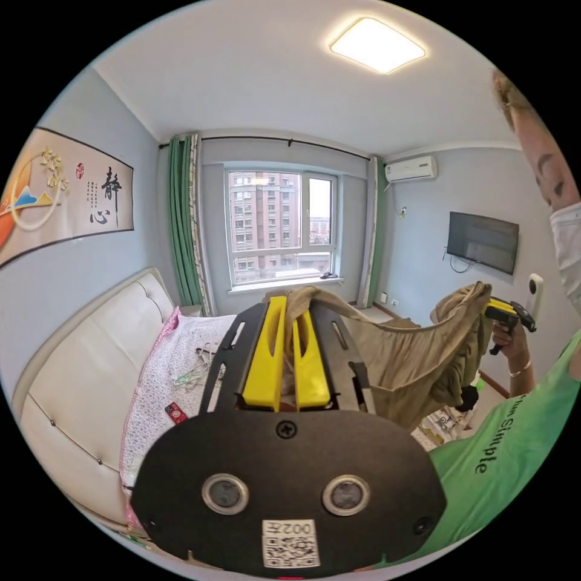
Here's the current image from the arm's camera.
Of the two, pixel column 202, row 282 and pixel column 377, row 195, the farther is pixel column 377, row 195.
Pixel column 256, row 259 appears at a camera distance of 258 centimeters.
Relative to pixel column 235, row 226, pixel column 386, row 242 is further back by 50 centimeters.
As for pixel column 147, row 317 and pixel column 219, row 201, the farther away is pixel column 219, row 201.
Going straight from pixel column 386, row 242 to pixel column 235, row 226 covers 257 centimeters.
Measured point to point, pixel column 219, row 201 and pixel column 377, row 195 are 245 centimeters apart.
